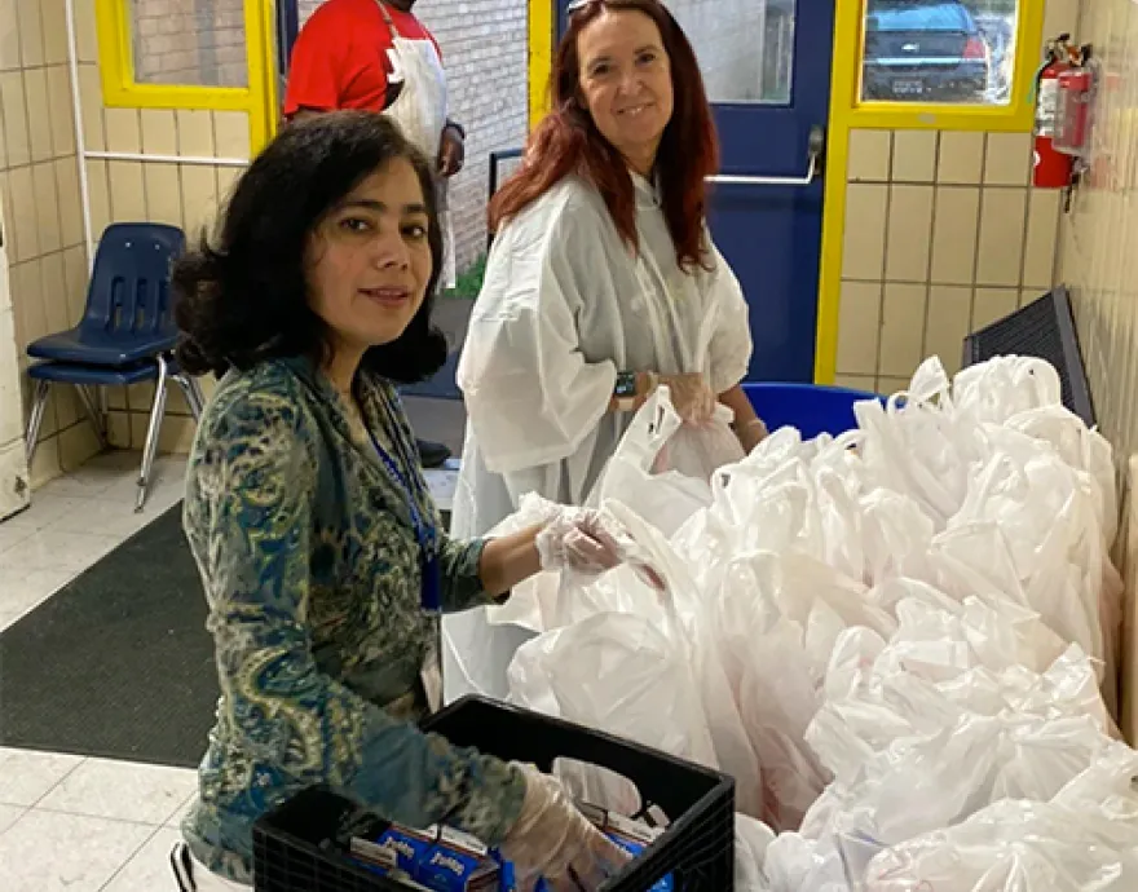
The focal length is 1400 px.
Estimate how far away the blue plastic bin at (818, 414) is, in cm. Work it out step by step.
Edges: (743, 388), (877, 395)
Physical size ≈ 24.2 cm
Size in pixels = √((877 - 743)² + (395 - 388)²) = 134 px
Depth = focal length × physical size / size in pixels = 1400 × 24.2 / 134 = 252.8 cm
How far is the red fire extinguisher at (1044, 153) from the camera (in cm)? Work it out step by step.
Edges: (1057, 36), (1053, 189)
Physical size ≈ 29.8 cm
Size in pixels = √((1057 - 1053)² + (189 - 36)²) = 153 px
Depth = focal length × physical size / size in pixels = 1400 × 29.8 / 153 = 272.7 cm
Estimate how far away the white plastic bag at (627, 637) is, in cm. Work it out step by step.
Edges: (611, 501), (710, 768)
Physical size ≈ 24.7 cm
Size in pixels = √((710 - 611)² + (768 - 501)²) = 285 px
Depth = focal length × physical size / size in pixels = 1400 × 24.7 / 285 = 121.3 cm
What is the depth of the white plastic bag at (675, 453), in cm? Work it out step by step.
Edges: (723, 405), (652, 526)
Physical size ≈ 17.0 cm
Size in pixels = √((723 - 652)² + (526 - 405)²) = 140 px
Depth = focal length × physical size / size in pixels = 1400 × 17.0 / 140 = 170.0 cm
